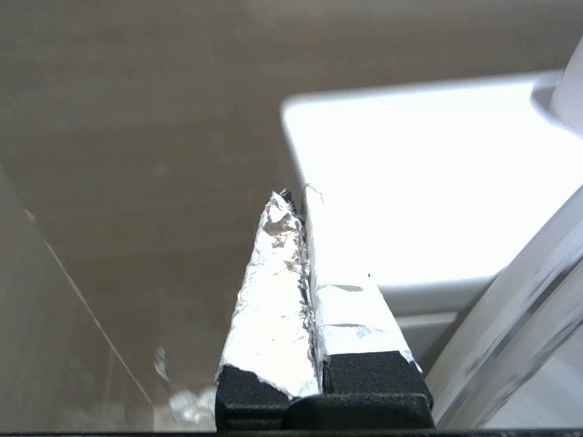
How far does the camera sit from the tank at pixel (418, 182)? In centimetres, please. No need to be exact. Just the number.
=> 21
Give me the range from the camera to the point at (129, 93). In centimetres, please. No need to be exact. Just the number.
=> 41
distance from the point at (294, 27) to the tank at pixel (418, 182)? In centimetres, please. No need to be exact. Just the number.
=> 25
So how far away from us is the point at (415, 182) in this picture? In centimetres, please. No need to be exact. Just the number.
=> 21
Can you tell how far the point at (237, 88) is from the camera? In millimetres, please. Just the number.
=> 418
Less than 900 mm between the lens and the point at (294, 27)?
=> yes
